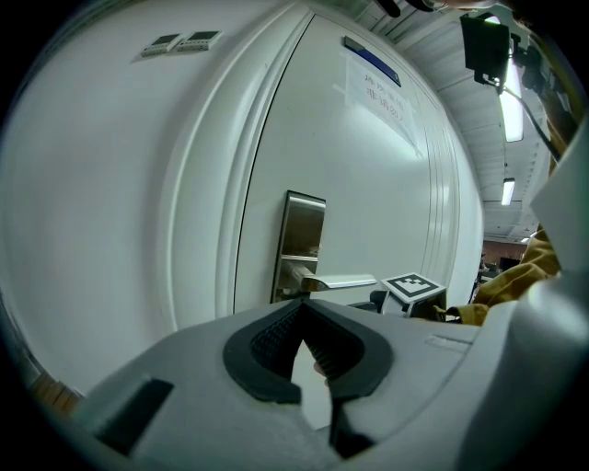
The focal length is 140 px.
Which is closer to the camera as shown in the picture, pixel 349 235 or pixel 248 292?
pixel 248 292

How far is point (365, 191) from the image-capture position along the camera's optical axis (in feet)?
0.901

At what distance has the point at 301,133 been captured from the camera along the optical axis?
0.217 m

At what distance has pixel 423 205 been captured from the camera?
374mm

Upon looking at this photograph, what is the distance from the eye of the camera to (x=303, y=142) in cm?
21.9

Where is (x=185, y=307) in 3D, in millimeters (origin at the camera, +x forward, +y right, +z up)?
(163, -169, -111)

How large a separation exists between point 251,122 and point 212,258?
0.711ft

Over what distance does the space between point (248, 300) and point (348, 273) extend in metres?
0.200

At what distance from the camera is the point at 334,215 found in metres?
0.252

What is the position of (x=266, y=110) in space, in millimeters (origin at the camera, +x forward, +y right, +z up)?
(189, -53, 214)

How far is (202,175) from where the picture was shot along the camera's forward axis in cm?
15.7

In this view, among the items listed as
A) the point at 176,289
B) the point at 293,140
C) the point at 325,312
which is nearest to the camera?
the point at 325,312

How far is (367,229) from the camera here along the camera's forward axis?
0.935 feet

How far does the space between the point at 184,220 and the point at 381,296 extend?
0.887 feet

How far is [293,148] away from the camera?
0.215m

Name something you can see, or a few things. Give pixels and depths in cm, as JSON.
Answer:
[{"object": "door", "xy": [386, 183], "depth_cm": 29.7}]

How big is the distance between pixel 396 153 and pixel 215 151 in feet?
1.412

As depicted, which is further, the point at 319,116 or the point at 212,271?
the point at 319,116
